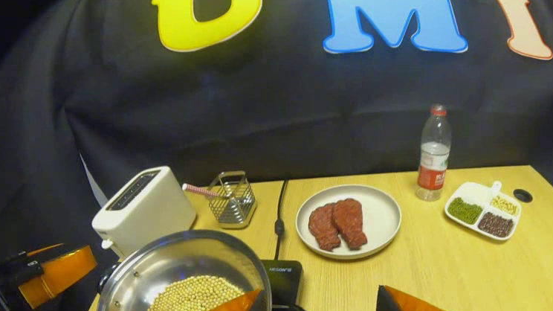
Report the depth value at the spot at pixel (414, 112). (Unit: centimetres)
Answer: 50.1 centimetres
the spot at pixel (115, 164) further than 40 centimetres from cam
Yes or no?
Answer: yes
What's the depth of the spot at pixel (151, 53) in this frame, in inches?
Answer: 20.2 inches
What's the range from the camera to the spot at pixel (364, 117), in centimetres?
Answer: 54.4 centimetres
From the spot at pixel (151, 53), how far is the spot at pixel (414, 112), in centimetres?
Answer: 68.6 centimetres
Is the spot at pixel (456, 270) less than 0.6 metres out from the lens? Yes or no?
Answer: yes
